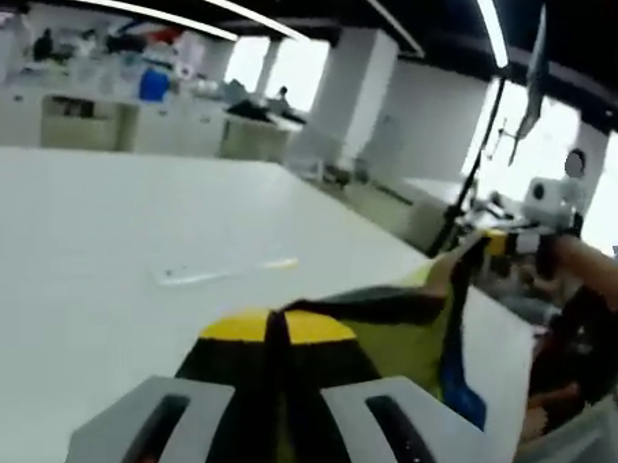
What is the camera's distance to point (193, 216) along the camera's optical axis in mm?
602

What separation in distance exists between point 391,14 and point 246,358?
164.37 inches

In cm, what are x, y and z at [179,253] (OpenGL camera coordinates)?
(-22.3, -4.3, -47.1)

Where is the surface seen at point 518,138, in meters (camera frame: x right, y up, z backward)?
(1.327, 0.501, -1.384)

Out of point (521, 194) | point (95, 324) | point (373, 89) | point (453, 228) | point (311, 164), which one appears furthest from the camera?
point (373, 89)

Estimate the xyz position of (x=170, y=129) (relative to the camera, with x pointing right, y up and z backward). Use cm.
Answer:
(-108.9, 79.1, -199.3)

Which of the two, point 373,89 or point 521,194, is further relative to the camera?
point 373,89

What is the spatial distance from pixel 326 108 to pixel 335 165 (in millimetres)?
1005

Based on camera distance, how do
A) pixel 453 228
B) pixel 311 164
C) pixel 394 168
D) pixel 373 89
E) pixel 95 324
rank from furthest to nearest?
pixel 394 168
pixel 373 89
pixel 311 164
pixel 453 228
pixel 95 324

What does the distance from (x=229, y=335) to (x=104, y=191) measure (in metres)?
0.629

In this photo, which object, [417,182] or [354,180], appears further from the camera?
[354,180]

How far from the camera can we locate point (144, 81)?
5.714 feet

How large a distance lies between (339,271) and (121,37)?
252.58 inches

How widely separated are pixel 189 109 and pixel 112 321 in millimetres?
2200

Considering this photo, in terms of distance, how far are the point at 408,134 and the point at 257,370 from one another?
494.5 centimetres

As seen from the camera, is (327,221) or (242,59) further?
(242,59)

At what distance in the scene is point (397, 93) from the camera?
14.630ft

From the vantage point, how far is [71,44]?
3353mm

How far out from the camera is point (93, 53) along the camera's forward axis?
3.839 metres

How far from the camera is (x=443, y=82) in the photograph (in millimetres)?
3985

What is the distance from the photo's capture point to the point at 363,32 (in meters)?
3.533

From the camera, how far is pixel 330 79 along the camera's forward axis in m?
4.036

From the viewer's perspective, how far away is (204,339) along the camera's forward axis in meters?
0.089
